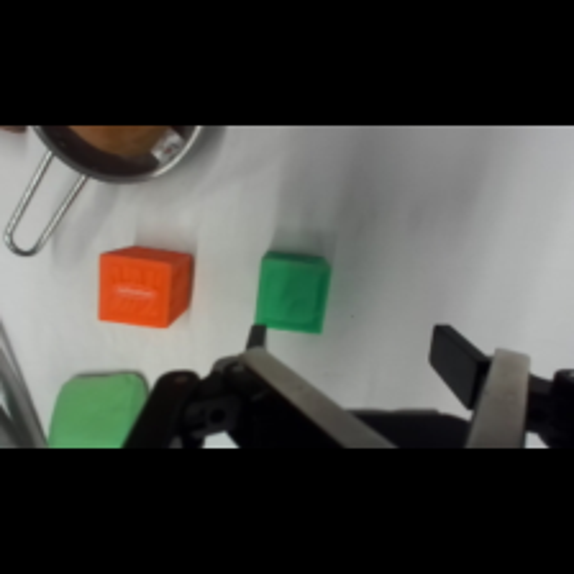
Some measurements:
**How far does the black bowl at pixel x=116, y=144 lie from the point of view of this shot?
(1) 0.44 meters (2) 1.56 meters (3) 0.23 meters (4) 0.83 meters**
(3) 0.23 meters

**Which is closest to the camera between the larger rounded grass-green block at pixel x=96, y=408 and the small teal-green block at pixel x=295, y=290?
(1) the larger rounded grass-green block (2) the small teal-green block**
(2) the small teal-green block

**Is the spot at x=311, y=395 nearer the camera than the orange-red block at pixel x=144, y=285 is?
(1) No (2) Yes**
(2) Yes

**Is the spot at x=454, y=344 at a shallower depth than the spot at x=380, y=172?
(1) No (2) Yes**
(2) Yes

